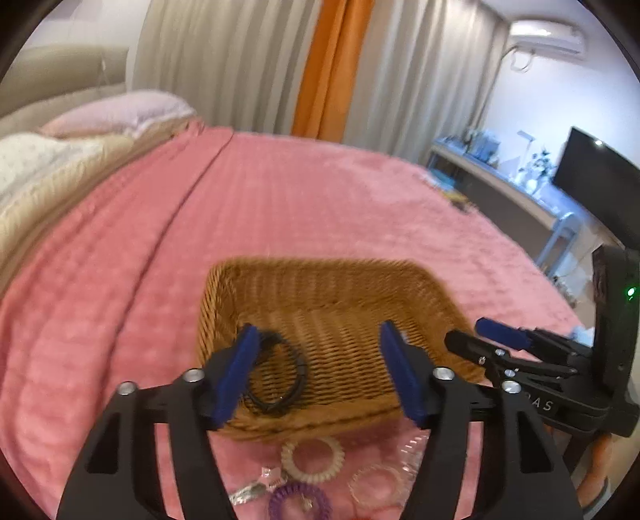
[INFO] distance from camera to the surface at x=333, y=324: 29 cm
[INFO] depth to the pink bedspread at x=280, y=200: 53 cm
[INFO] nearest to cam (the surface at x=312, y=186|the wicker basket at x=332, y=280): The wicker basket at x=332, y=280
